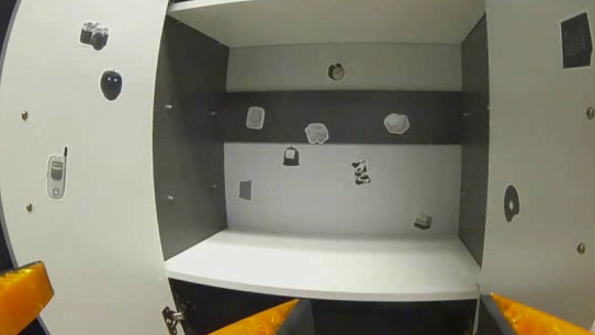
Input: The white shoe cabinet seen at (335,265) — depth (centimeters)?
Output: 52.0 cm
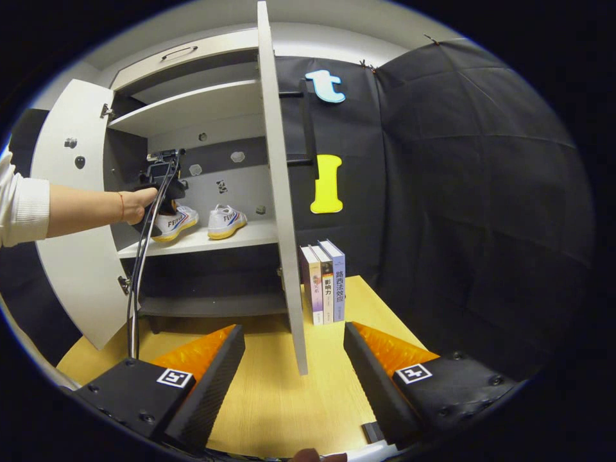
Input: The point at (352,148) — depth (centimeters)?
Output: 90.9 cm
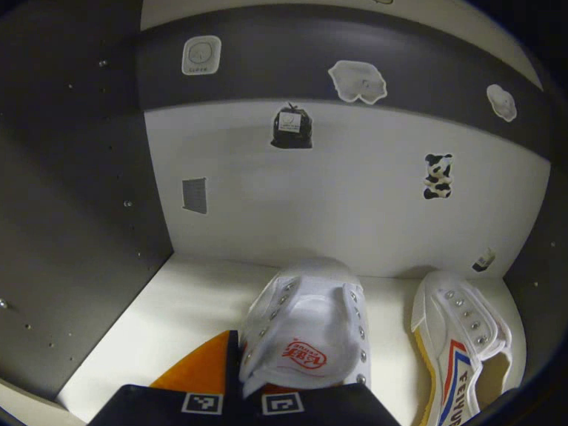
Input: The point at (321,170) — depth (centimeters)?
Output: 21.1 cm
